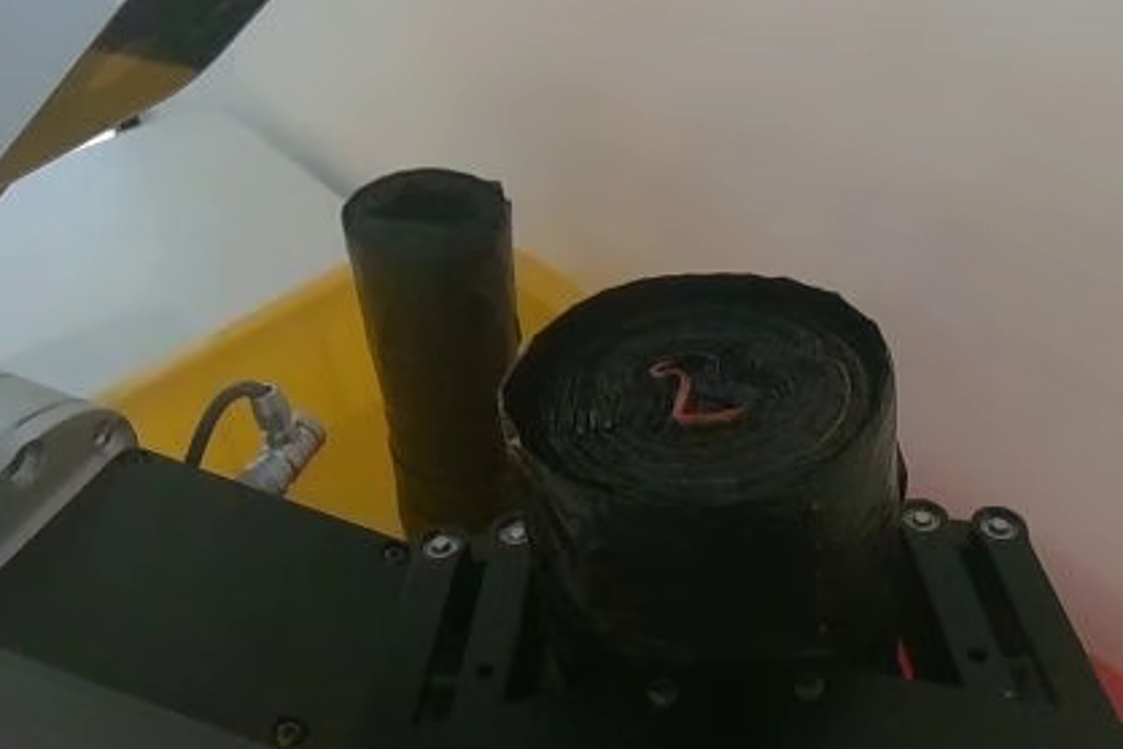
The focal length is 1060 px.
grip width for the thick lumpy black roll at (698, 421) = 43 mm
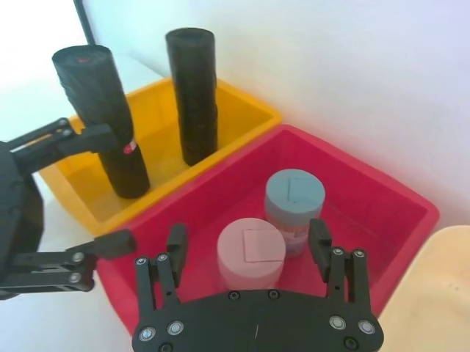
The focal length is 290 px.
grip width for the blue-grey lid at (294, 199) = 47 mm
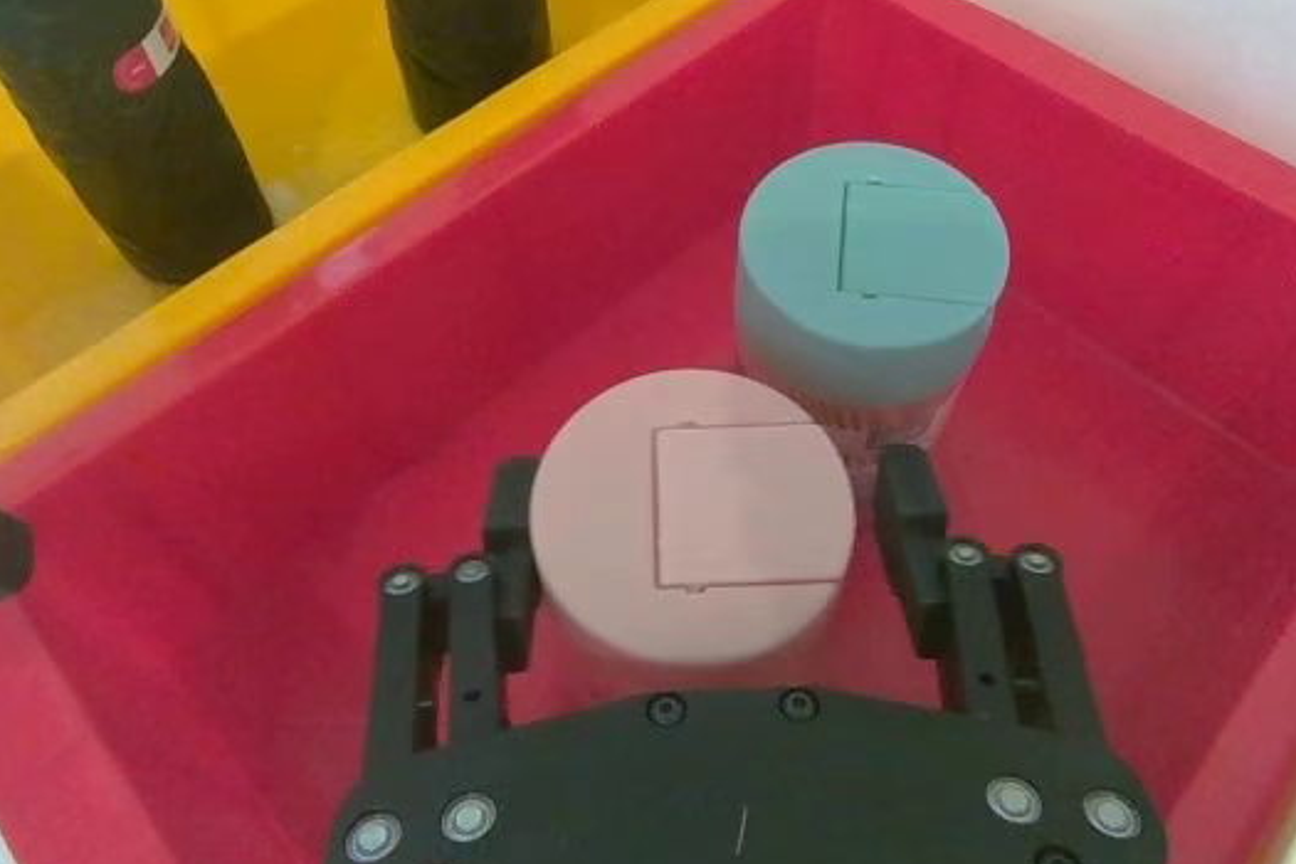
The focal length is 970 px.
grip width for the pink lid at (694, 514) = 49 mm
